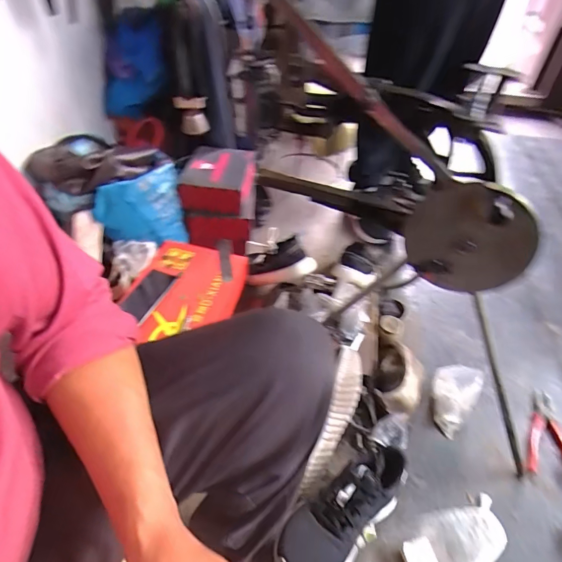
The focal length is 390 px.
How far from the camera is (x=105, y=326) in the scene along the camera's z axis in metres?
0.35

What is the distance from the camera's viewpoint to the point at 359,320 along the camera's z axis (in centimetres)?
84.7

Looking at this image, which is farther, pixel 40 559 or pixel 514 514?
pixel 514 514

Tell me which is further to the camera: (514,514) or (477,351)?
(477,351)

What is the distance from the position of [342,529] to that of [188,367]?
377 mm

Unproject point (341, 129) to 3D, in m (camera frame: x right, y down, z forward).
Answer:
(0.189, -0.478, 1.222)

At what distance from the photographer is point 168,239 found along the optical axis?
94.3 cm

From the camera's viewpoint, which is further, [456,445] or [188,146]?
[188,146]

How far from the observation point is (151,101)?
1.08 metres

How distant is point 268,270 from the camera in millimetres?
953

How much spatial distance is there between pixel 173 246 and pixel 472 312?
0.75 metres

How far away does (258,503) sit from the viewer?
47.1 cm

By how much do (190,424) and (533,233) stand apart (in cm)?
43.3

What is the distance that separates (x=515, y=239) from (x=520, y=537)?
524mm

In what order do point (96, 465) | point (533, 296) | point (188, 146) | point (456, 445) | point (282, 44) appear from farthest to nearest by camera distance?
point (188, 146) → point (533, 296) → point (456, 445) → point (282, 44) → point (96, 465)

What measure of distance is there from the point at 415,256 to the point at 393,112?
0.21 meters

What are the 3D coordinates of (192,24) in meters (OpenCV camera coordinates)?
(-0.188, -0.542, 0.820)

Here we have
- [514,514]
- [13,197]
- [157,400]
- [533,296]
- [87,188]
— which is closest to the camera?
[13,197]

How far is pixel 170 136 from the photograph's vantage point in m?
1.15

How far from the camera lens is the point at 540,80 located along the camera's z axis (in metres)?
1.38

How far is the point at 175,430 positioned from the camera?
345 mm

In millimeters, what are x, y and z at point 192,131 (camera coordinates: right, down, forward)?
(-248, -417, 1082)

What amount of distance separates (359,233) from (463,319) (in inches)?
14.83
